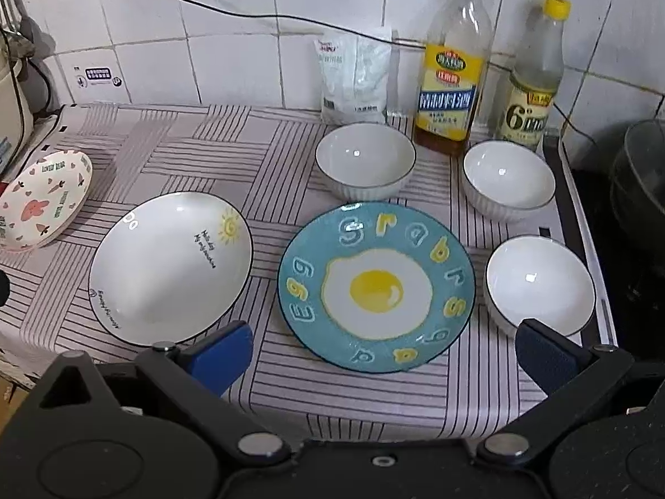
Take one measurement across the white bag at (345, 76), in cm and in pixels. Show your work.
Actual span ≈ 9.9 cm
Edge pixels: (321, 78), (390, 73)
Span in the image = √((390 - 321)² + (78 - 73)²) = 69 px
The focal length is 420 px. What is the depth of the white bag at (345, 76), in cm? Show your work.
Depth = focal length × actual span / span in the image = 420 × 9.9 / 69 = 60.3 cm
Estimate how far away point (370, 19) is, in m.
0.542
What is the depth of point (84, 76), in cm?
60.7
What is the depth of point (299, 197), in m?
0.537
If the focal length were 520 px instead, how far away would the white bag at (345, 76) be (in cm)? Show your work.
Depth = focal length × actual span / span in the image = 520 × 9.9 / 69 = 74.6 cm
